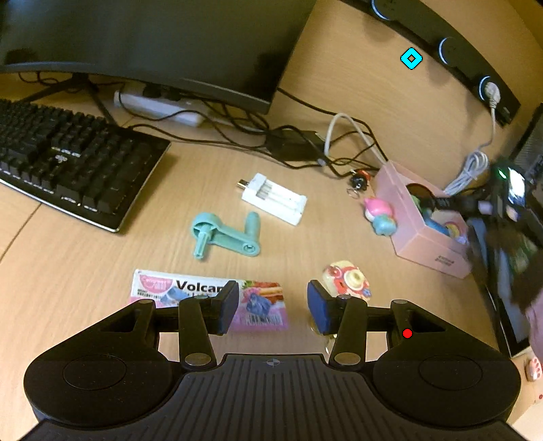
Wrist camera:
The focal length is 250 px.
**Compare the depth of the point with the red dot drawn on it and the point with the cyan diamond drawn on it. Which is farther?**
point with the cyan diamond drawn on it

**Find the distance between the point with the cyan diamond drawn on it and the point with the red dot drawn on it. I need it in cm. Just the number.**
47.6

